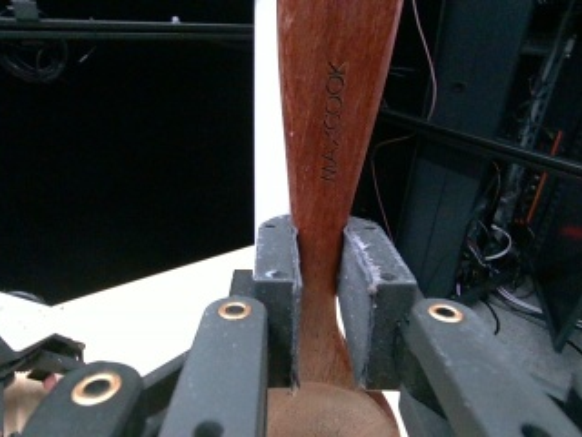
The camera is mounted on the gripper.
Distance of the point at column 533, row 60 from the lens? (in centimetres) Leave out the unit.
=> 148.6
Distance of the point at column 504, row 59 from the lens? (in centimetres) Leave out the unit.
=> 111.6
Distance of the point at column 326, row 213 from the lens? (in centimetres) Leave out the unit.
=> 9.1
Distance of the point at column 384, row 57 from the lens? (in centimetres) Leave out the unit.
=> 7.6
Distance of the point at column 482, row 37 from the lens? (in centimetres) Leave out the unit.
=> 114.4
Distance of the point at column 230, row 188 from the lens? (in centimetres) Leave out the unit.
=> 127.8
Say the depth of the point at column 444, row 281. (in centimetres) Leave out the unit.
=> 144.0
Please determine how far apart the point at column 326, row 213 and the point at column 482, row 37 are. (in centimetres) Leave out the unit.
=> 129.2
